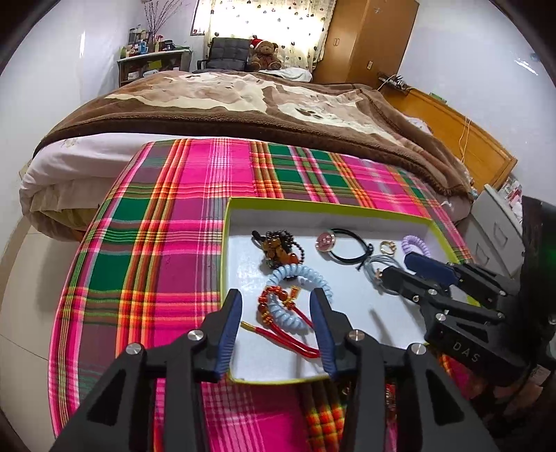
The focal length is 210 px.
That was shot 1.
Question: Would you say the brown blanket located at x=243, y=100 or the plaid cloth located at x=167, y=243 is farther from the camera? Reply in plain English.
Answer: Between the brown blanket located at x=243, y=100 and the plaid cloth located at x=167, y=243, the object deeper in the scene is the brown blanket.

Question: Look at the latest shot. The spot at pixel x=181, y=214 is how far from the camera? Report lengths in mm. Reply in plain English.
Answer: The spot at pixel x=181, y=214 has a depth from the camera of 205 millimeters.

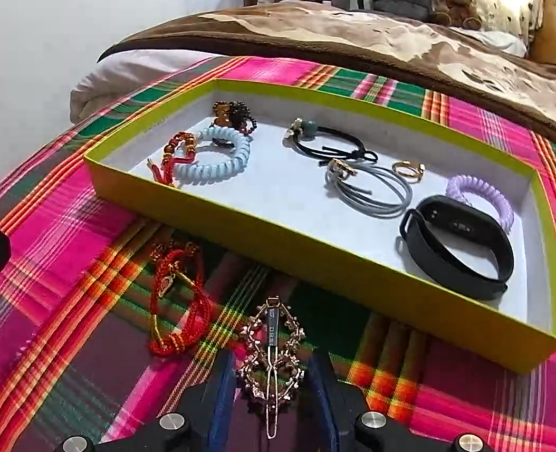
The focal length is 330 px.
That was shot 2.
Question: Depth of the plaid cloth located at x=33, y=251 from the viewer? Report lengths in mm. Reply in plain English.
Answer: Along the camera's viewing axis, the plaid cloth located at x=33, y=251 is 169 millimeters out.

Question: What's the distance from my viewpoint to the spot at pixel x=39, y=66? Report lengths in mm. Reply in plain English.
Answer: In camera coordinates, the spot at pixel x=39, y=66 has a depth of 985 millimeters.

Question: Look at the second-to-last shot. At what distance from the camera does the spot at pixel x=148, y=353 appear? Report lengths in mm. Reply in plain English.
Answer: The z-distance from the camera to the spot at pixel x=148, y=353 is 66 millimeters.

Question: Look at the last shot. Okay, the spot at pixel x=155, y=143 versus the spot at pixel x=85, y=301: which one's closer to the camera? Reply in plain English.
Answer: Between the spot at pixel x=85, y=301 and the spot at pixel x=155, y=143, the nearer to the camera turns out to be the spot at pixel x=85, y=301.

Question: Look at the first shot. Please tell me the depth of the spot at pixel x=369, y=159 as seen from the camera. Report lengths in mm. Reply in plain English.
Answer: The camera sees the spot at pixel x=369, y=159 at a depth of 511 millimeters.

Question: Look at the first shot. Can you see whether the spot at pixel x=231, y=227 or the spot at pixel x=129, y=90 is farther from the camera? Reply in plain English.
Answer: Comparing the spot at pixel x=129, y=90 and the spot at pixel x=231, y=227, the more distant object is the spot at pixel x=129, y=90.

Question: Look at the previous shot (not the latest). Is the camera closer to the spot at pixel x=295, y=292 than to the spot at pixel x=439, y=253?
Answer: Yep.

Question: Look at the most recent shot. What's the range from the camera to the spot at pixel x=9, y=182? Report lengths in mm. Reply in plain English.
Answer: Relative to the camera, the spot at pixel x=9, y=182 sits at a depth of 235 millimeters.

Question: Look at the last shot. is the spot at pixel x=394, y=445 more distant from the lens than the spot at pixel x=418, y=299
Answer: Nope.

